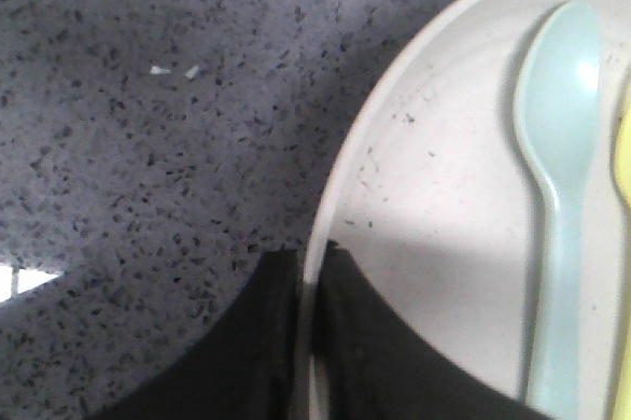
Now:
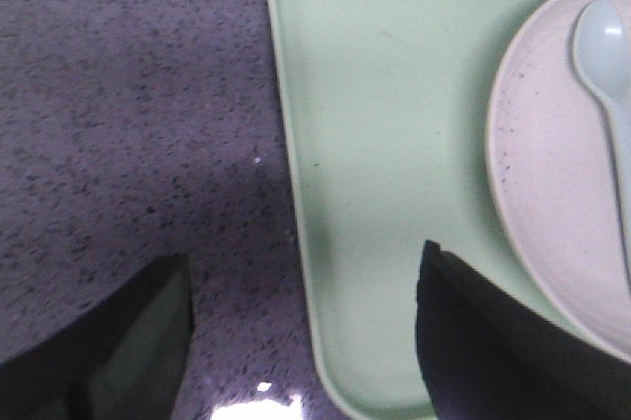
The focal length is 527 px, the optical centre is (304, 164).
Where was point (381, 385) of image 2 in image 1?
out of view
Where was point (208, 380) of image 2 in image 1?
out of view
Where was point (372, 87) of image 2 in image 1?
out of view
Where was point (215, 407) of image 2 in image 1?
out of view
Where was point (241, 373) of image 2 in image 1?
out of view
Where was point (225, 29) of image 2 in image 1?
out of view
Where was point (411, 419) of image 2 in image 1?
out of view
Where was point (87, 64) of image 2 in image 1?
out of view
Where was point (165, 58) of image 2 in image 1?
out of view
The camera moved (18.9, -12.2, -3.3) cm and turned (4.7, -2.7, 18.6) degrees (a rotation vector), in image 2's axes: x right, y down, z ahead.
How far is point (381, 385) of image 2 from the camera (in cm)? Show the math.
Same point in image 1: out of view, so can't triangulate
Depth ≈ 22.5 cm
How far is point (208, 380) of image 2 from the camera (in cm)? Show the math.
Same point in image 1: out of view, so can't triangulate
Depth ≈ 22.0 cm
